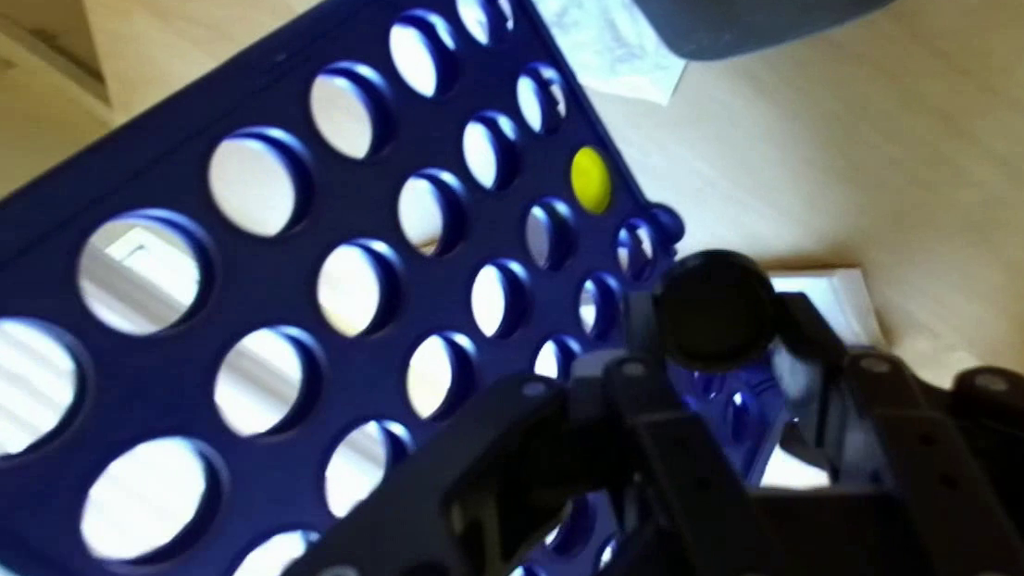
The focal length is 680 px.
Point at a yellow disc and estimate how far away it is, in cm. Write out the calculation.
Position in the image: (590, 171)
Opposite edges: (582, 148), (599, 213)
Apparent size = √((599 − 582)² + (213 − 148)²) = 67 px
True size ≈ 2.6 cm
Distance from the camera = focal length × true size ÷ apparent size = 680 × 2.6 ÷ 67 = 26.4 cm
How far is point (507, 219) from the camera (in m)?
0.223
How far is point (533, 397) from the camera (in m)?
0.118
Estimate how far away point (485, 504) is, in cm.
10.0
